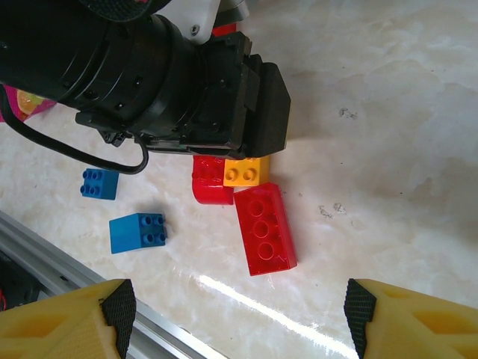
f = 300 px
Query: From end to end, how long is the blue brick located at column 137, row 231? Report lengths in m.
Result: 0.050
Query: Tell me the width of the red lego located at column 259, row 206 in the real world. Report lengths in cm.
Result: 3.5
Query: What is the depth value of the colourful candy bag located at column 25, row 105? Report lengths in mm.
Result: 376
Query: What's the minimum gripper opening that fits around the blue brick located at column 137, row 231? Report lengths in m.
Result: 0.031
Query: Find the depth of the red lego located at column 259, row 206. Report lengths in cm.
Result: 22.2
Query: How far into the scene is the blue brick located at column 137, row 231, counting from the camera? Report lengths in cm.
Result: 26.1
